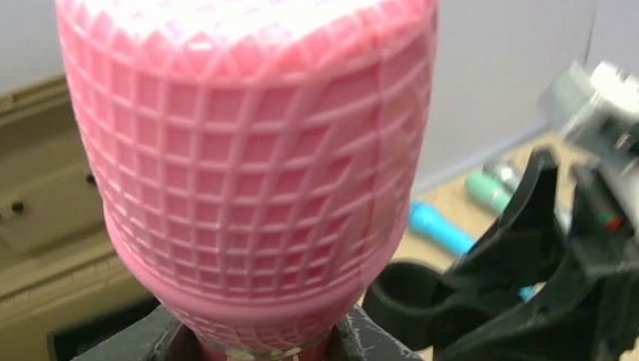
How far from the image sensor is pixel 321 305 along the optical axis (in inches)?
3.02

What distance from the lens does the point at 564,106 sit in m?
0.23

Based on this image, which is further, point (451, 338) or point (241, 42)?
point (451, 338)

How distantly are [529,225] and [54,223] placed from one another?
536 millimetres

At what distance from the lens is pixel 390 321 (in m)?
0.28

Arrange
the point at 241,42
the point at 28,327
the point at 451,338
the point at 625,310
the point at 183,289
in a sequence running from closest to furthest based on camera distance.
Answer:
the point at 241,42
the point at 183,289
the point at 625,310
the point at 451,338
the point at 28,327

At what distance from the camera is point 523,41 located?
2.726 feet

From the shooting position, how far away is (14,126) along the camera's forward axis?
0.49 metres

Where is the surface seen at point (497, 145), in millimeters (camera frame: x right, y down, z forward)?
(339, -65, 932)

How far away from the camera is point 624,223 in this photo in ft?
0.75

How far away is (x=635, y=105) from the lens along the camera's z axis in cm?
20.3

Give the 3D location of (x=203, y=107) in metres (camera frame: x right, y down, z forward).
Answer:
(-0.012, -0.008, 0.050)

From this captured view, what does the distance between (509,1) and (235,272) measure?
826mm

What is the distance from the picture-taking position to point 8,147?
509mm

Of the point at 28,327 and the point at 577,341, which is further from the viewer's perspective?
the point at 28,327

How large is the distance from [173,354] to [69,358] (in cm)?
61.2

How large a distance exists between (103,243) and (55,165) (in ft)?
0.41

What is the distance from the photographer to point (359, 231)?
68 mm

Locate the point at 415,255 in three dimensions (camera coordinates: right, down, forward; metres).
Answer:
(0.150, 0.118, 0.750)

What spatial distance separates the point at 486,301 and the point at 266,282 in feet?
0.82

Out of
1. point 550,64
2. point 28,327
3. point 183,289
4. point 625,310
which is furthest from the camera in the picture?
point 550,64

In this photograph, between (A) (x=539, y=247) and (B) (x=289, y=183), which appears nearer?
(B) (x=289, y=183)
